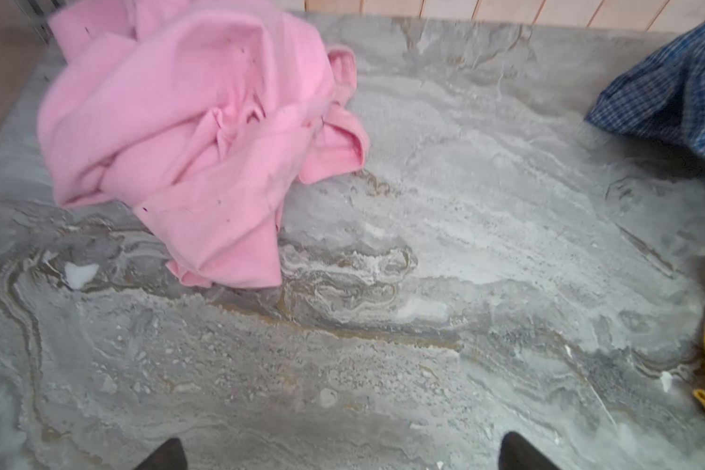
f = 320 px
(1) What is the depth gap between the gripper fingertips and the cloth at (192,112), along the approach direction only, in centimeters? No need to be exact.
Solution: Around 15 cm
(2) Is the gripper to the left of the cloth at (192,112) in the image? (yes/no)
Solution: No
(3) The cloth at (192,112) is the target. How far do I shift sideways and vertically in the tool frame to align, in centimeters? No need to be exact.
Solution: Left by 9 cm, then up by 8 cm
